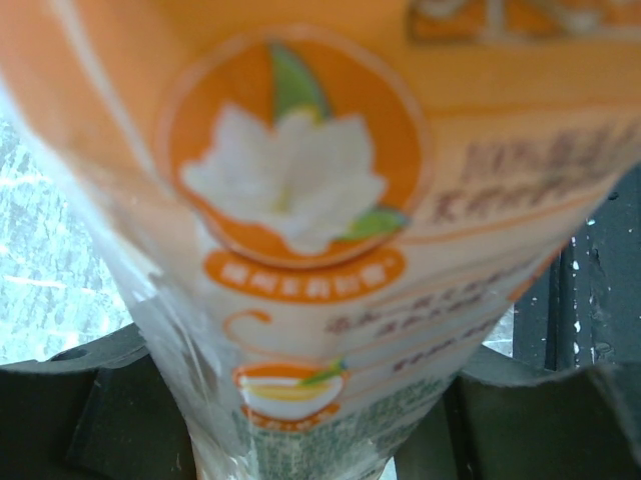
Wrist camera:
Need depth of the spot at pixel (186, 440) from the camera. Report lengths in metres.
0.096
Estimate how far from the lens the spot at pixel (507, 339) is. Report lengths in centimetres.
24.2
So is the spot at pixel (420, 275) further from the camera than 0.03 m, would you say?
yes
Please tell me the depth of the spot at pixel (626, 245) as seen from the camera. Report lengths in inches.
9.6
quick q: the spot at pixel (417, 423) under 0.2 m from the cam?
yes
